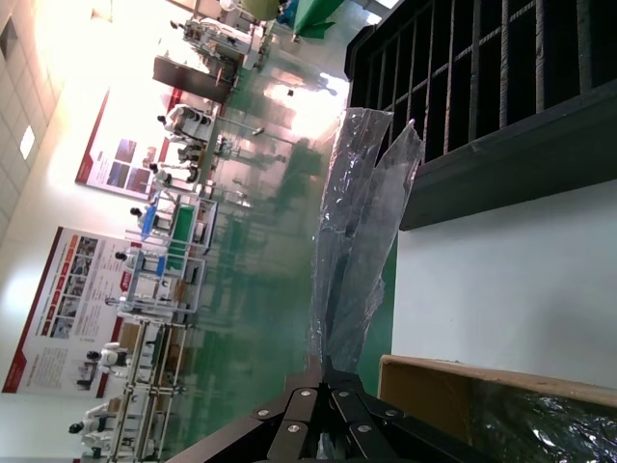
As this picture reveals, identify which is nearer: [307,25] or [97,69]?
[307,25]

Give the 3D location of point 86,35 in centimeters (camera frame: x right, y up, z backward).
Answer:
(-388.6, 344.1, -661.6)

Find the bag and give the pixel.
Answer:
[362, 221]

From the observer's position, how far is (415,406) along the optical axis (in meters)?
0.41

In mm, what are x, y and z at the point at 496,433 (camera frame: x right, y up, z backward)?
(208, -222, -407)

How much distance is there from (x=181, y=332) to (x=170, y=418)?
1.34 metres

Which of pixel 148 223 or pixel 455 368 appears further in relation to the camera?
pixel 148 223

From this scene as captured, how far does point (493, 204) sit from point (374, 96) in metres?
0.28

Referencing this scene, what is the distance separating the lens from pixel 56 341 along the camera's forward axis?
5928 mm

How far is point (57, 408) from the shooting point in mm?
5753

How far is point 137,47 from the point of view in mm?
6867

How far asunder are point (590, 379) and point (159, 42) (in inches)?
296.44

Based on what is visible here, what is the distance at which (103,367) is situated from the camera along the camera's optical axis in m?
5.86

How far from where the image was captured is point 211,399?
4374 mm

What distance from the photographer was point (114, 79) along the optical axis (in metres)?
6.85

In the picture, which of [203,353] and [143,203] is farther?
[143,203]

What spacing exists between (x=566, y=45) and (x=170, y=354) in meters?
6.31

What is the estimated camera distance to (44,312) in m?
5.94
